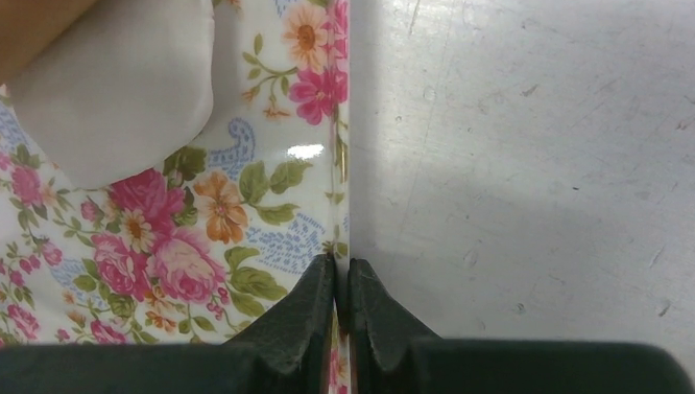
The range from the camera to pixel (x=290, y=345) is 7.6 cm.
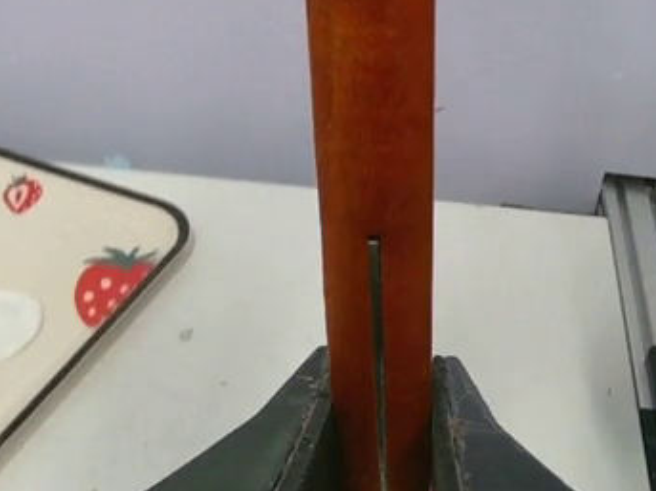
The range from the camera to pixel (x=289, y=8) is 66.7 cm.
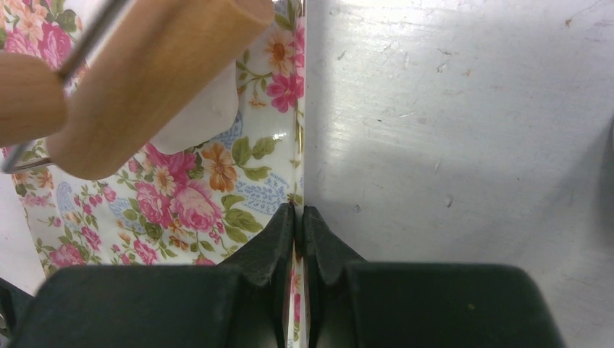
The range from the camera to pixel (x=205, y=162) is 16.0 cm.
